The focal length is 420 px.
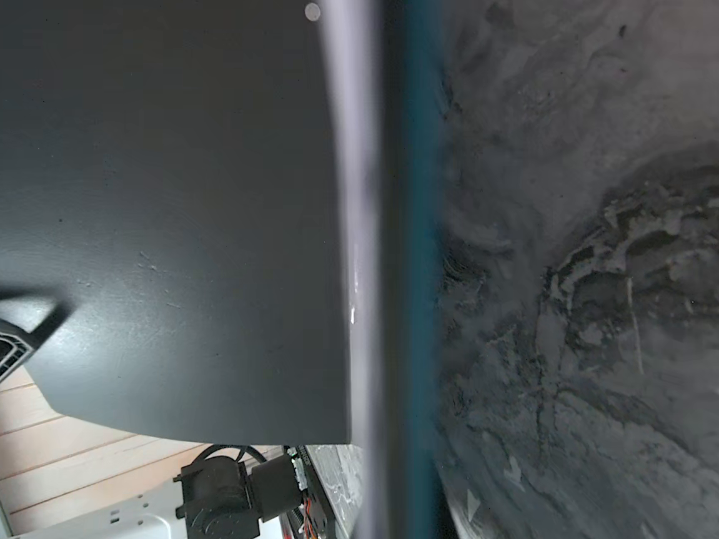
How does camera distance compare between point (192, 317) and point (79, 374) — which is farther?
point (79, 374)

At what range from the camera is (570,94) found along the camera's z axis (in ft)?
0.391

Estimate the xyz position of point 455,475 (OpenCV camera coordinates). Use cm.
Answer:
(5.2, 10.1, 22.5)

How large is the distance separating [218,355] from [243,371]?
1.6cm

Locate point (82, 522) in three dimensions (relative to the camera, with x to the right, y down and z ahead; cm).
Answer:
(-28.2, 24.2, 47.9)

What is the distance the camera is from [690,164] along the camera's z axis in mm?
94

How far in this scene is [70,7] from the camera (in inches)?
5.86

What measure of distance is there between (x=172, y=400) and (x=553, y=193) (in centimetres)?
24.0

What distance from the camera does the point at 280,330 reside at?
219mm

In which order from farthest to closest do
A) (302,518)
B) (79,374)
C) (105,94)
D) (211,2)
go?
(302,518), (79,374), (105,94), (211,2)

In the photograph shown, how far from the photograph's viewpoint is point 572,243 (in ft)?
0.426

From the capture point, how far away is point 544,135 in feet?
0.430

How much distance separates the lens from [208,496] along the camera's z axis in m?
0.502

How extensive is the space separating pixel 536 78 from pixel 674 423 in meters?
0.104

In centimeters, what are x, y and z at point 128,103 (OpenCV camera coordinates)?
(-8.7, -6.0, 16.5)

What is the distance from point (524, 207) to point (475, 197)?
0.090 feet

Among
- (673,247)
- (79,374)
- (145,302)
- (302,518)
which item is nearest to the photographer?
(673,247)

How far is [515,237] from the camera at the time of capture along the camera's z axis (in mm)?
152

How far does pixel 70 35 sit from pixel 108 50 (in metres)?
0.013

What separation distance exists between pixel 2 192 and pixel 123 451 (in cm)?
74.6

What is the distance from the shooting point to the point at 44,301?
0.775ft

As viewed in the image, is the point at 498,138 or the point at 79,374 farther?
the point at 79,374

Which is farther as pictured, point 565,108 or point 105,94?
point 105,94
